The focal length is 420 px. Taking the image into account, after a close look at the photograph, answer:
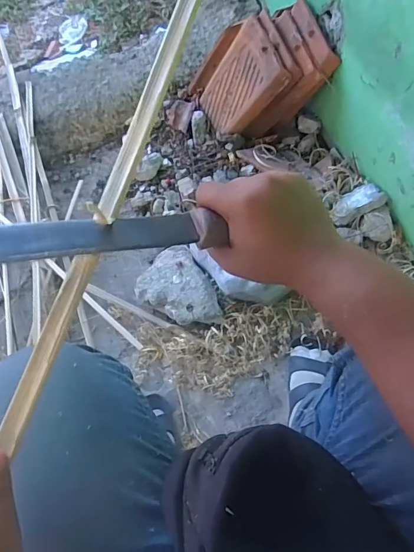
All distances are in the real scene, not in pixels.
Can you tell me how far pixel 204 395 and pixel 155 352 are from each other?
0.135 meters

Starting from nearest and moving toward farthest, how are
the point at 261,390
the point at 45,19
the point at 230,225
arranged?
1. the point at 230,225
2. the point at 261,390
3. the point at 45,19

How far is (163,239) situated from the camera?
328 millimetres

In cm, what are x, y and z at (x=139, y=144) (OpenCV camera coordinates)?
(-5.4, -10.5, 33.0)

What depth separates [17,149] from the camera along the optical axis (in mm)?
1033

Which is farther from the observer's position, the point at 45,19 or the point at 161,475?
the point at 45,19

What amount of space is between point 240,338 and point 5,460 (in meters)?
0.574

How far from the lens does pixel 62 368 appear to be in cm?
40.3

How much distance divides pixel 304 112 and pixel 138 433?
0.908 meters

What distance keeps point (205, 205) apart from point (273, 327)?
547mm

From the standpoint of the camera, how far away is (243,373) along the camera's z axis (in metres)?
0.812

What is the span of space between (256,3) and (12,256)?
107.9cm

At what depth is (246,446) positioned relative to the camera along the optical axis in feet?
1.010

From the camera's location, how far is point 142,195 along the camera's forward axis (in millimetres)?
1013

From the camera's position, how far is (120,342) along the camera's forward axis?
881mm

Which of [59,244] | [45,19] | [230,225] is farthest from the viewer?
[45,19]

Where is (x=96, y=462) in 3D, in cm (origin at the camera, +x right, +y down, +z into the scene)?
(-10.0, 16.9, 37.5)

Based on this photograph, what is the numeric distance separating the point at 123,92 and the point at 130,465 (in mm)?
975

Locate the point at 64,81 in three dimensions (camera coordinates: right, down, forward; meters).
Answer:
(-0.381, -0.520, 1.111)

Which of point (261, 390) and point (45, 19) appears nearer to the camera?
point (261, 390)

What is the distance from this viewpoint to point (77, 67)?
1134 mm

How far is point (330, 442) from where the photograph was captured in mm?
411

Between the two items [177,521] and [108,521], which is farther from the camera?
[108,521]
